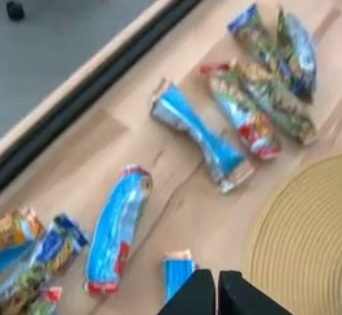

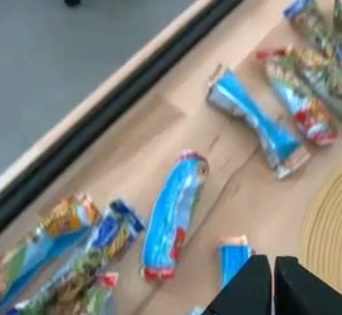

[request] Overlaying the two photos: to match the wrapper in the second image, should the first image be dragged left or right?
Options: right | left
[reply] right
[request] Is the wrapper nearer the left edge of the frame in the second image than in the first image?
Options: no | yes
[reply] no
